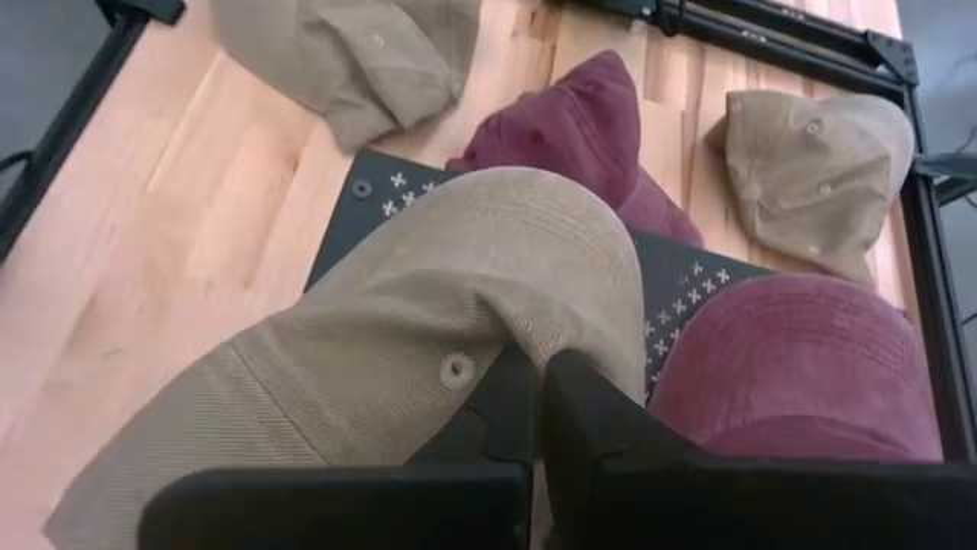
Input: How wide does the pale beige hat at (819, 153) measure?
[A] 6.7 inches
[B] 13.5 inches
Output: A
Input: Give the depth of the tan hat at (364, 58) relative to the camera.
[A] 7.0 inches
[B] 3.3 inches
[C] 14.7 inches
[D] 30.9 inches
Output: C
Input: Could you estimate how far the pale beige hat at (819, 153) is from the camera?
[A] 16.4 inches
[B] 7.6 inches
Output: A
